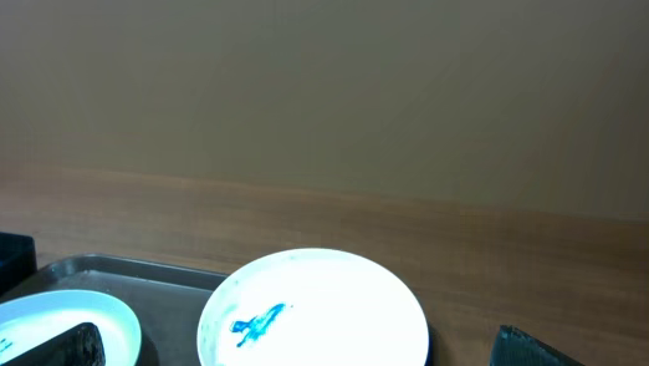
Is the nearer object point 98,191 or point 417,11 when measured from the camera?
point 417,11

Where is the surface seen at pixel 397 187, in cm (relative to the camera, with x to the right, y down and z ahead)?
(11.0, 0.7, 62.5)

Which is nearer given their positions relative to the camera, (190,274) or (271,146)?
(190,274)

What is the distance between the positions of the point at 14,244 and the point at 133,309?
178 millimetres

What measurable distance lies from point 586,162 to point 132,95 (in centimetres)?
68.7

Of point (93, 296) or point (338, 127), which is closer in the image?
point (93, 296)

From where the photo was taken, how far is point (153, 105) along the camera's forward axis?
65.8cm

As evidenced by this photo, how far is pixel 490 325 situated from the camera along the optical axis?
373mm

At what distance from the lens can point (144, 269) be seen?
420mm

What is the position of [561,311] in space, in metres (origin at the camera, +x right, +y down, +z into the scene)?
(0.225, 0.123, 0.393)

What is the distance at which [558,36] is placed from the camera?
506 mm

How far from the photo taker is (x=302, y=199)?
2.028 ft

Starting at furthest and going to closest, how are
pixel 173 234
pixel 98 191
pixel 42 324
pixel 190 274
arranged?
pixel 98 191
pixel 173 234
pixel 190 274
pixel 42 324

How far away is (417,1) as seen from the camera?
0.522m

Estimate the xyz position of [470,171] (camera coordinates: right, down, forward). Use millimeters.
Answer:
(208, -17, 592)

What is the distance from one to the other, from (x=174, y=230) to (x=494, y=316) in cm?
39.0

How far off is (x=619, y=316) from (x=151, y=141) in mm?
680

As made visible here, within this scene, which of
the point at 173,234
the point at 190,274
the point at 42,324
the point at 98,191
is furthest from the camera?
the point at 98,191

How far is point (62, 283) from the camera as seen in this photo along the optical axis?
1.329 ft

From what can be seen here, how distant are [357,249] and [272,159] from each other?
0.234 m

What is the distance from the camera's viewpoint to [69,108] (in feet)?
2.289

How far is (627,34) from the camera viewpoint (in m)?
0.491

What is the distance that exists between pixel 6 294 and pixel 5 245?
83mm
